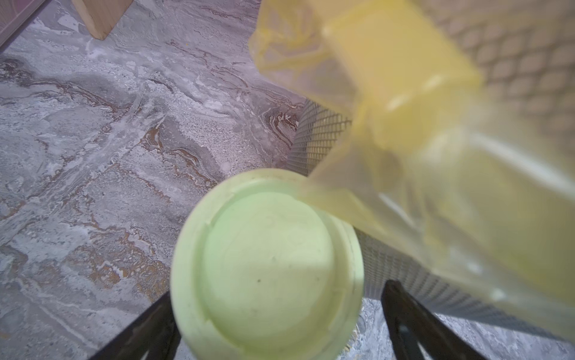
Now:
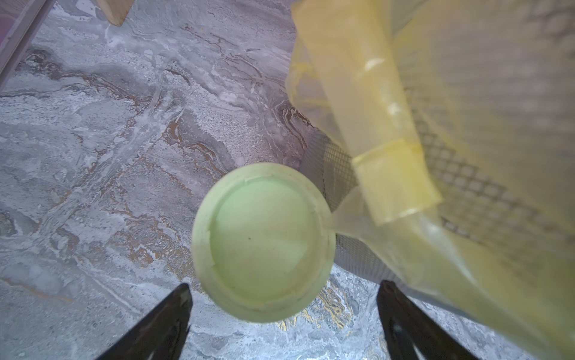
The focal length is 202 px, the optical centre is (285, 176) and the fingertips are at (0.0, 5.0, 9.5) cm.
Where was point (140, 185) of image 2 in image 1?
[110, 194]
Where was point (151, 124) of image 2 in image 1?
[129, 131]
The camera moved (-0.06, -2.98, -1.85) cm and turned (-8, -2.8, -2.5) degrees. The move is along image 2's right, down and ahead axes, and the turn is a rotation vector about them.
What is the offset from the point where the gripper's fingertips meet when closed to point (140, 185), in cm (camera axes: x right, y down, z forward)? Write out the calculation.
In image 1: (110, 194)
Lens distortion: small
With the camera's turn undone = (110, 194) rotated by (8, 2.8, 2.5) degrees = (127, 158)
Disparity in y = 158 - 185 = -27 px
Pixels from centre = 158 - 176 = -18 px
Depth = (focal length × move down - pixels from centre × move ahead) / disparity = (202 × (-2.98) - (-18) × (-1.85)) / (-27) = (-601.96 - 33.3) / (-27) = -635.26 / (-27) = 23.5 cm
Right of the camera = (x - centre x) × depth / focal length = (140 - 285) × 23.5 / 202 = -16.9 cm
Down from the camera = (y - centre y) × depth / focal length = (185 - 176) × 23.5 / 202 = 1.0 cm
Offset = (right, down, depth) - fingertips = (-16.9, 1.0, 23.5) - (0.0, 5.0, 9.5) = (-16.9, -4.0, 14.0) cm
Between the fingers? no
